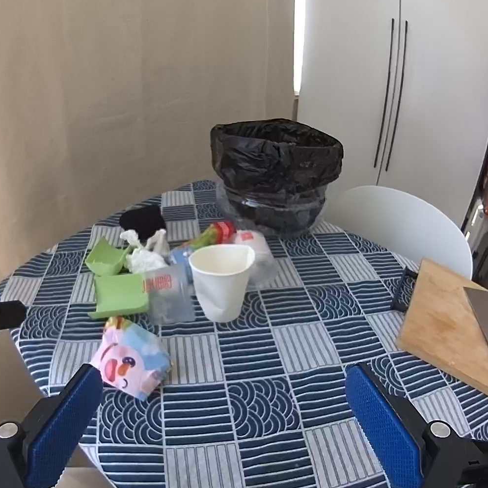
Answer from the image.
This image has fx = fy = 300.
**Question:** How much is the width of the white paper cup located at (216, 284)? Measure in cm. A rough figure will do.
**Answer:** 6cm

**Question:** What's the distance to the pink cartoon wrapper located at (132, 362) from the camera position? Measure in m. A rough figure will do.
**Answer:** 0.32m

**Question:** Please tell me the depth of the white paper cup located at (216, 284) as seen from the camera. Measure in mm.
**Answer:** 356mm

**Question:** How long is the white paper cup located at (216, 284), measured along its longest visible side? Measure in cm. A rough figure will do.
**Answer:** 10cm

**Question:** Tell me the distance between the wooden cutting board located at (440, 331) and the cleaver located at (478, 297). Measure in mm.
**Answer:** 157mm

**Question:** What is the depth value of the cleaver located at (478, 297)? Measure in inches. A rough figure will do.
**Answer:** 16in

